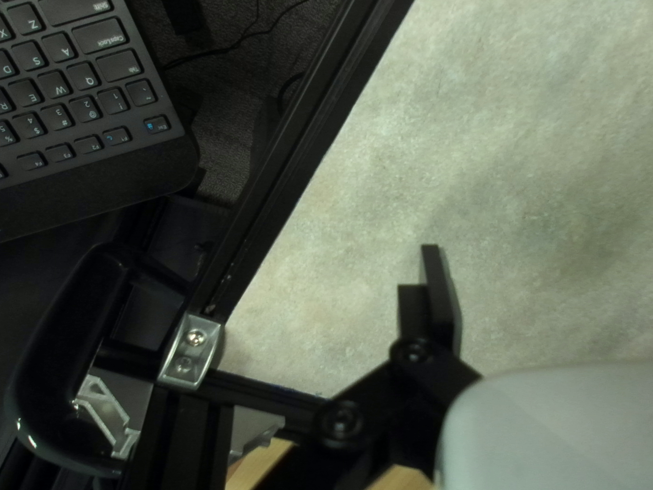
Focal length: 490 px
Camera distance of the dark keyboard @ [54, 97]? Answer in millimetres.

Its depth is about 316 mm.

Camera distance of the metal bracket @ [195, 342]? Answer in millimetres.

Its depth is about 239 mm.

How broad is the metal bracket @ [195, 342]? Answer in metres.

I'd say 0.020 m.

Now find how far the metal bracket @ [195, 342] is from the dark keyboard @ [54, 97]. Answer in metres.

0.202 m or so.

